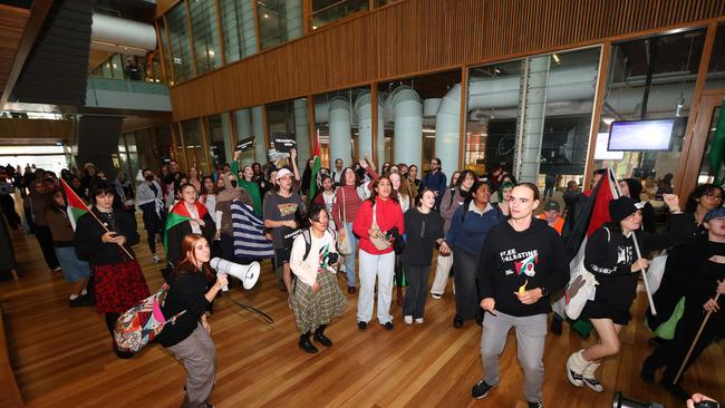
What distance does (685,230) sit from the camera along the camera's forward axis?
8.14 ft

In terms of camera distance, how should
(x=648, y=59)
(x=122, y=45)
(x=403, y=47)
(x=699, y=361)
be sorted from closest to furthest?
(x=699, y=361) < (x=648, y=59) < (x=403, y=47) < (x=122, y=45)

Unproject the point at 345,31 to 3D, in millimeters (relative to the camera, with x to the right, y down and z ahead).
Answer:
(-441, -4399, 7531)

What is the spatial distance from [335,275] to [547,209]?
102 inches

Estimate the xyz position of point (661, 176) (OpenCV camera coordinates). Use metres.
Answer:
(4.73, -0.43, 4.66)

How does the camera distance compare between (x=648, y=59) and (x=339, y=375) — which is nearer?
(x=339, y=375)

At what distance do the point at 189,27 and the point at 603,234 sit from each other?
14.4 m

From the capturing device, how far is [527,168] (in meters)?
5.68

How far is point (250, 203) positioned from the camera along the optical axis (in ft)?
14.0

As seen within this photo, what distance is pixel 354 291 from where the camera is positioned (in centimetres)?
443

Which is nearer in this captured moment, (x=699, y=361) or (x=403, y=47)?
(x=699, y=361)

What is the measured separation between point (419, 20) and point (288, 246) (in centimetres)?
559

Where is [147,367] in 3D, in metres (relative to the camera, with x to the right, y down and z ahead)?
(-2.14, 1.63, 2.94)

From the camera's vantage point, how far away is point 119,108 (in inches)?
467

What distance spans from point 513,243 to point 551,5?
202 inches

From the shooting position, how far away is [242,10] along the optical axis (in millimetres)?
9688

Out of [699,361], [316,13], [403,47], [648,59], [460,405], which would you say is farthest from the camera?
[316,13]

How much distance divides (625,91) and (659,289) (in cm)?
360

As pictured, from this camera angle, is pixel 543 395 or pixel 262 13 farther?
pixel 262 13

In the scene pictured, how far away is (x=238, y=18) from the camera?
9930 millimetres

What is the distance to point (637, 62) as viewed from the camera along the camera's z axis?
4629mm

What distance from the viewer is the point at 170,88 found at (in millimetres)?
13461

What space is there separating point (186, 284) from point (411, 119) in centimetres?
626
